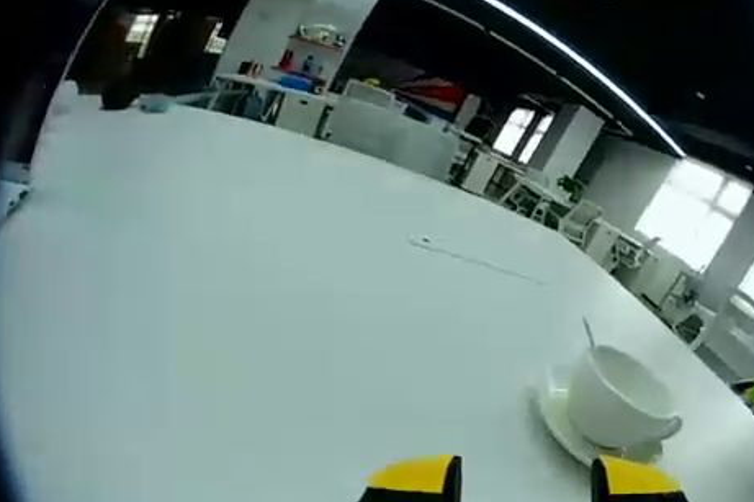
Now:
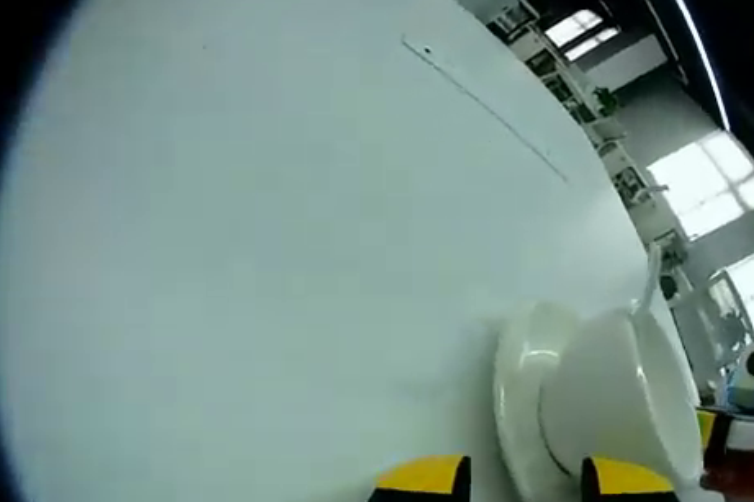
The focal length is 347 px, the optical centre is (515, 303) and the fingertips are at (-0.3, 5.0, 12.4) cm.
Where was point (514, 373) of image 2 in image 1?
[549, 403]
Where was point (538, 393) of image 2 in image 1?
[566, 409]
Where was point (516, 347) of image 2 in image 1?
[546, 391]
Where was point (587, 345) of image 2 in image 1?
[578, 376]
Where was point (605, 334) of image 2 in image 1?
[583, 366]
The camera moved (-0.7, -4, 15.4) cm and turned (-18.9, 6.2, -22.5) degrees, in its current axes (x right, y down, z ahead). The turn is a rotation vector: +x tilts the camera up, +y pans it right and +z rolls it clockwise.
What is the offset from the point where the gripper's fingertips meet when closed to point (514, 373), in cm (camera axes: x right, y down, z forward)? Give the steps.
In image 1: (549, 403)
Lens distortion: too large to triangulate
Depth ≈ 17.4 cm
Right of the camera = (x − centre x) × depth / focal length = (514 − 515) × 17.4 / 347 = -0.1 cm
Down from the camera = (y − centre y) × depth / focal length = (373 − 303) × 17.4 / 347 = 3.5 cm
Offset = (right, down, depth) − fingertips = (-0.1, 3.5, 17.4) − (-0.3, 5.0, 12.4) = (0.2, -1.5, 5.0) cm
Between the fingers? no
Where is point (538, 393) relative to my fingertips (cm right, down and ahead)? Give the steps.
In image 1: (566, 409)
Lens distortion: too large to triangulate
Depth ≈ 18.1 cm
Right of the camera = (x − centre x) × depth / focal length = (538 − 515) × 18.1 / 347 = 1.2 cm
Down from the camera = (y − centre y) × depth / focal length = (393 − 303) × 18.1 / 347 = 4.7 cm
Offset = (right, down, depth) − fingertips = (1.2, 4.7, 18.1) − (-0.3, 5.0, 12.4) = (1.5, -0.3, 5.7) cm
Between the fingers? no
